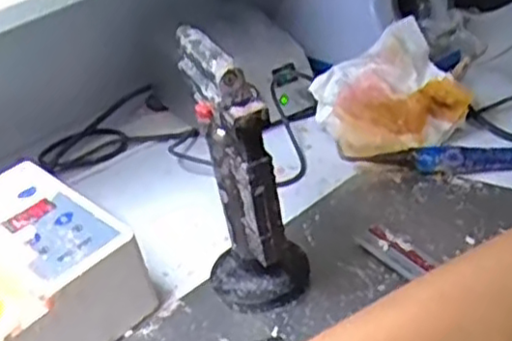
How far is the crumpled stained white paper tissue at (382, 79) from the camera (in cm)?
53.3
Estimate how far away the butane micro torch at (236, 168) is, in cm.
38.5
